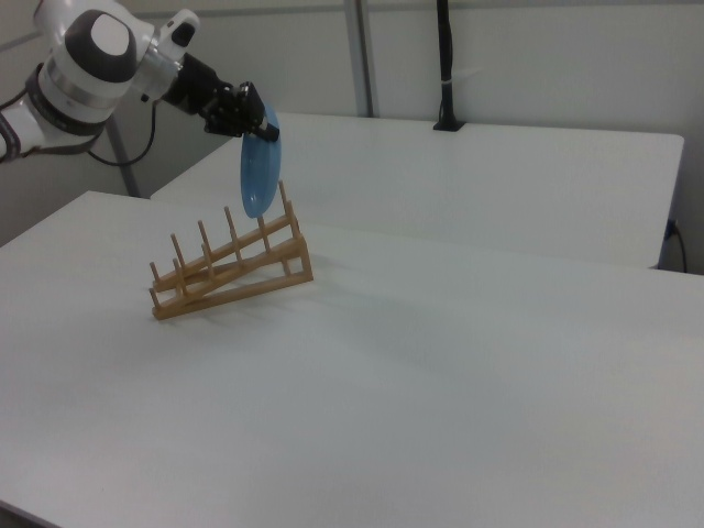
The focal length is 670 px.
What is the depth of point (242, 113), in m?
1.00
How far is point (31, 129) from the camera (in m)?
0.82
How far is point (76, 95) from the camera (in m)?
0.81
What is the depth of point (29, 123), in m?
0.82
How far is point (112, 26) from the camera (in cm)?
82.9
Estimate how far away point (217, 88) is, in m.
0.95
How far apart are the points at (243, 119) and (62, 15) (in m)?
0.28
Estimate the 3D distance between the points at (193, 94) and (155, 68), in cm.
6.2
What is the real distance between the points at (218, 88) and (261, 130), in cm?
9.7
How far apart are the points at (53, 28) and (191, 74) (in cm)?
18.4
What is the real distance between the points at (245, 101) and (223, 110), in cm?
3.8
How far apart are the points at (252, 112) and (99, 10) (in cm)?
24.2
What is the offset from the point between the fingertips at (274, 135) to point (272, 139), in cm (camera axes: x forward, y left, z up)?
0.0, 0.3, -0.5
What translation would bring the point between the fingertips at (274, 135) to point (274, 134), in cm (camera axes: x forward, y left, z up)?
-1.4, -0.2, -0.1
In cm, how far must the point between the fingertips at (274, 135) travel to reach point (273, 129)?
2.1
